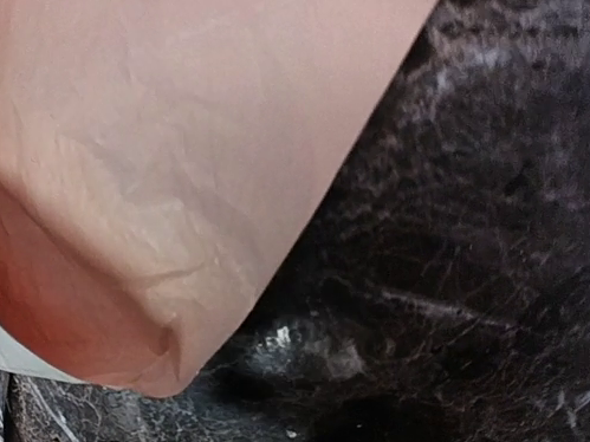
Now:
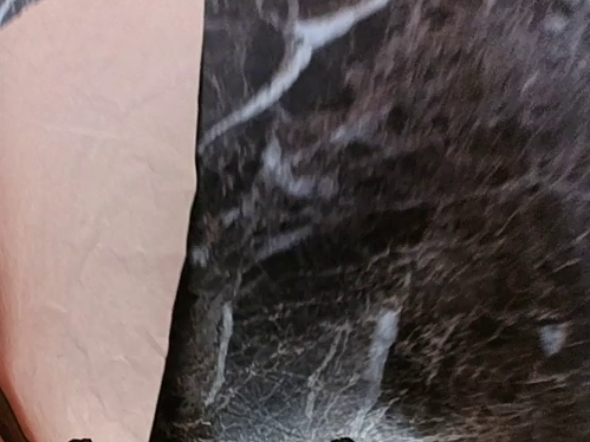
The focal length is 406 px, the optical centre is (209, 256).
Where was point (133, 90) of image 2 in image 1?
out of view
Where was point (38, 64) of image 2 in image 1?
out of view
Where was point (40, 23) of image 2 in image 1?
out of view
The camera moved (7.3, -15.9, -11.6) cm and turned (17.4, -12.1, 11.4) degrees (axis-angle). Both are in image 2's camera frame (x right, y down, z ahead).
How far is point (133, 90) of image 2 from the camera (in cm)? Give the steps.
In image 1: out of view, so can't triangulate
Estimated depth ≈ 14.7 cm
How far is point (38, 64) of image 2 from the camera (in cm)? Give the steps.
In image 1: out of view, so can't triangulate
Estimated depth ≈ 18.8 cm
